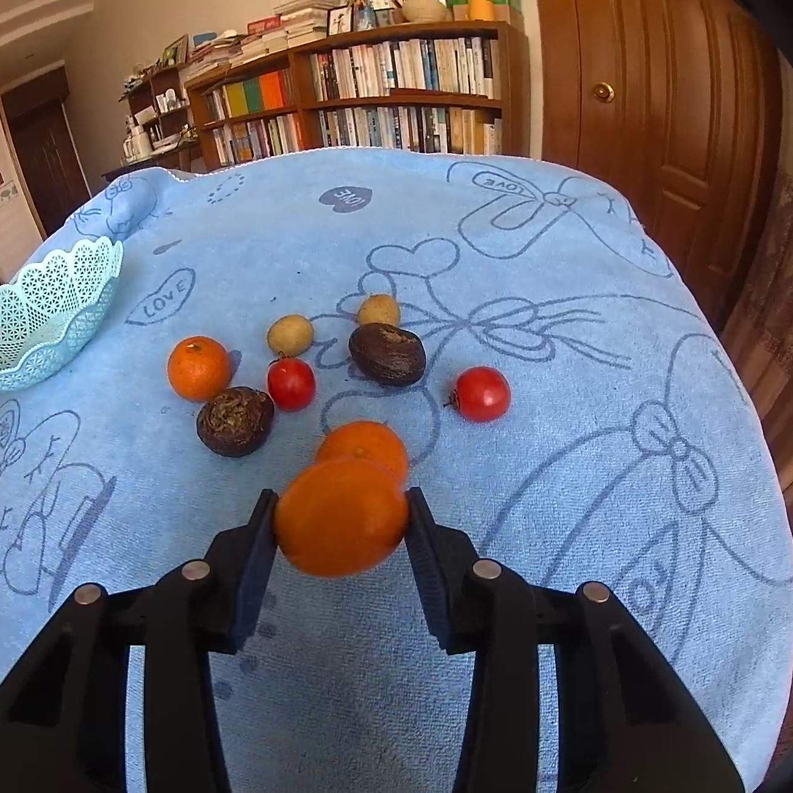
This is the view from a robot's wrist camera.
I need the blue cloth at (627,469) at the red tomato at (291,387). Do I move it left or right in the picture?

left

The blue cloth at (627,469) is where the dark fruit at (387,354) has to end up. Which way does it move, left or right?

right

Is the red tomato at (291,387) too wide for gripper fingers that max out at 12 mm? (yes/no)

yes

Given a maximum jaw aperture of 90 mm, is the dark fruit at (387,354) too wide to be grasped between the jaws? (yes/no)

no

